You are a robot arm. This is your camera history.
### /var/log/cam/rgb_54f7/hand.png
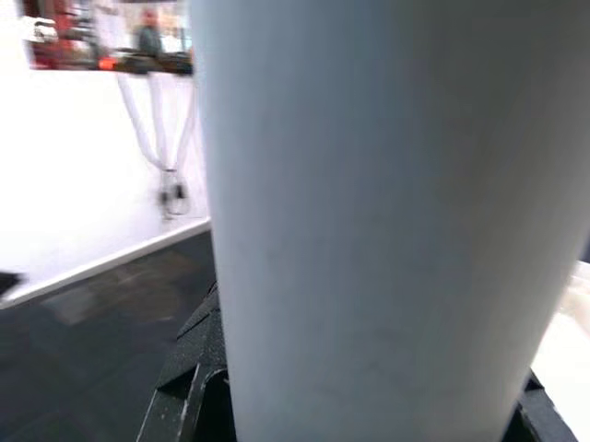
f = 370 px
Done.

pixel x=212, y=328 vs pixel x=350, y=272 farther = pixel x=212, y=328
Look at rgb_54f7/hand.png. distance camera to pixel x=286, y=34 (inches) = 1.5
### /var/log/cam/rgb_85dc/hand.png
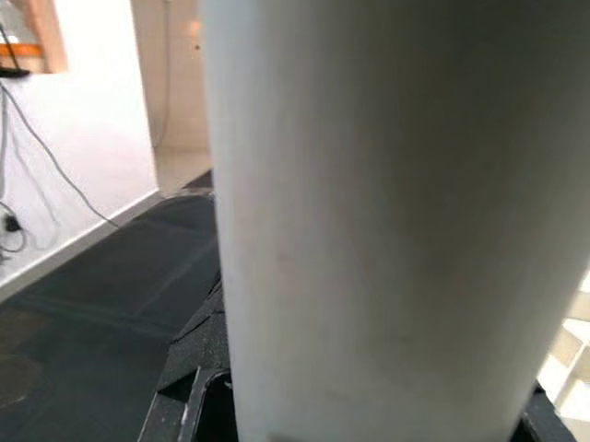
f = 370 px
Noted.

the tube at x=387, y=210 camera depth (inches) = 1.7
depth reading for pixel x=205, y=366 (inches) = 2.5
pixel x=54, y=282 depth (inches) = 18.1
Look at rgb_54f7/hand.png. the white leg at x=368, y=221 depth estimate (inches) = 1.7
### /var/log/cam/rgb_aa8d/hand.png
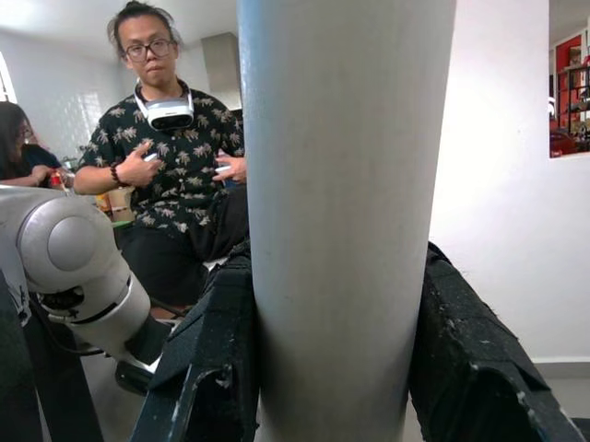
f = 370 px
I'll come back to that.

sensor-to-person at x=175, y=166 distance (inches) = 44.8
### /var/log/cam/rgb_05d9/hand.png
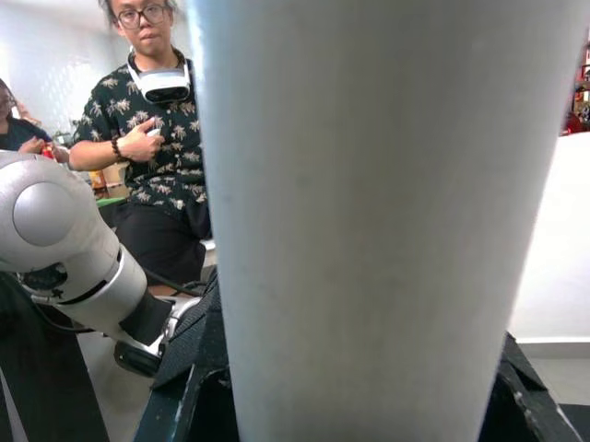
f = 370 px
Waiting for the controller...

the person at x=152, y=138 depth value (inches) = 40.9
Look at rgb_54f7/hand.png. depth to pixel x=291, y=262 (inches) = 1.8
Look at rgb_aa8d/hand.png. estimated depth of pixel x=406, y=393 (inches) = 3.1
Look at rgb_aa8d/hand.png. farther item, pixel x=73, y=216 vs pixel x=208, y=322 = pixel x=73, y=216
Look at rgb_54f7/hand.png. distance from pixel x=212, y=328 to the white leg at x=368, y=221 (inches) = 1.7
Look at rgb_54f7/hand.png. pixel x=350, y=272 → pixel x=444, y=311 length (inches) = 0.5
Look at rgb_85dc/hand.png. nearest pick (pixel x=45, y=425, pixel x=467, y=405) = pixel x=467, y=405
